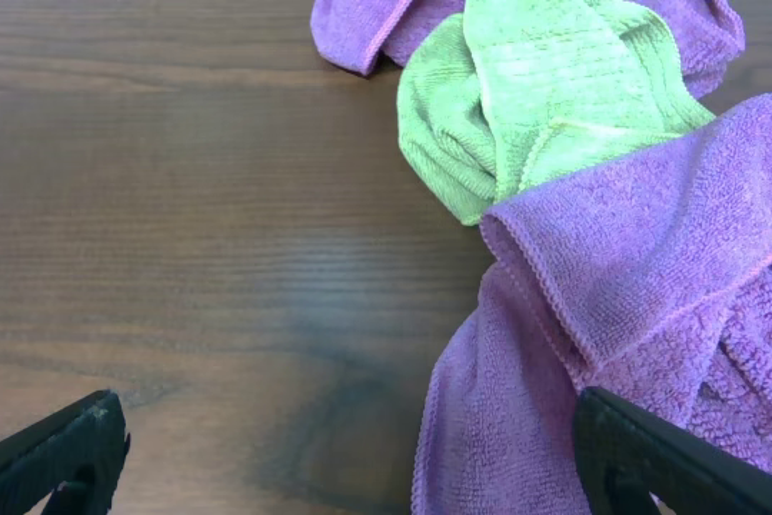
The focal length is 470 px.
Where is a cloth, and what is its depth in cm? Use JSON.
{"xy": [541, 90], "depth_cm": 21.5}
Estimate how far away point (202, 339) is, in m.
0.197
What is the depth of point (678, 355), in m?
0.163
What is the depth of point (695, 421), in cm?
16.4
